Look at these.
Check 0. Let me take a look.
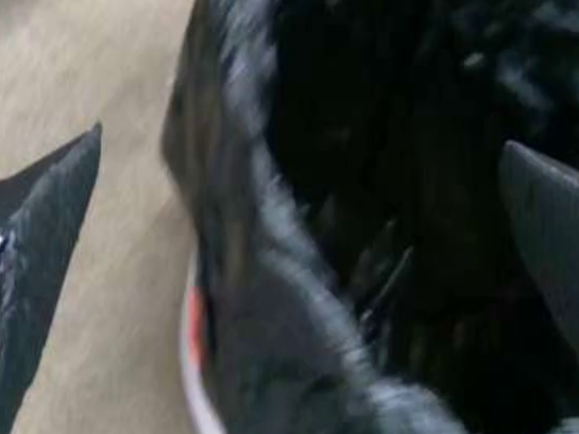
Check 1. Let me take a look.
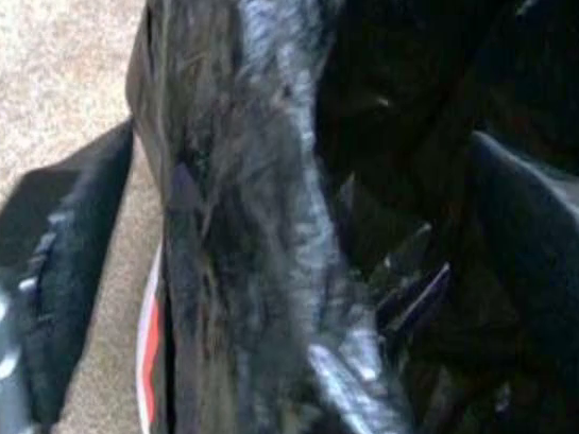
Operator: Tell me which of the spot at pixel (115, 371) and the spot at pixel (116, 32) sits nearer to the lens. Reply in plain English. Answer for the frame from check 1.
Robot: In the comparison between the spot at pixel (115, 371) and the spot at pixel (116, 32), the closer to the camera is the spot at pixel (115, 371).
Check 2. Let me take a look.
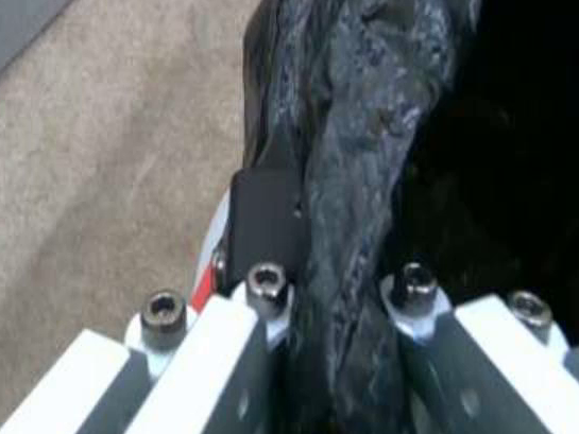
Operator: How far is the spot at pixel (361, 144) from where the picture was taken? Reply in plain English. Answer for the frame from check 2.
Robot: The spot at pixel (361, 144) sits 10.1 cm from the camera.
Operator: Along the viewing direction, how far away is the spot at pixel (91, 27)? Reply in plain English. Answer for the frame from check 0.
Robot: The z-distance from the camera to the spot at pixel (91, 27) is 49.0 cm.
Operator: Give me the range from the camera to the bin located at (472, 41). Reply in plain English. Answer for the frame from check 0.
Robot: Relative to the camera, the bin located at (472, 41) sits at a depth of 33.0 cm.
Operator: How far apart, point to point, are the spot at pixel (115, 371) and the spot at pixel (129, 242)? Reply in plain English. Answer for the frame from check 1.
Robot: From the spot at pixel (115, 371) to the spot at pixel (129, 242) it is 6.0 cm.
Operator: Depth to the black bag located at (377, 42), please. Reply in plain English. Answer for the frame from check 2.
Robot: The black bag located at (377, 42) lies at roughly 10.6 cm from the camera.
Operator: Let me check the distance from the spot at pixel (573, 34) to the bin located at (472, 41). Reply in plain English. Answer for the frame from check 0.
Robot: Between the spot at pixel (573, 34) and the bin located at (472, 41), the distance is 5.6 cm.
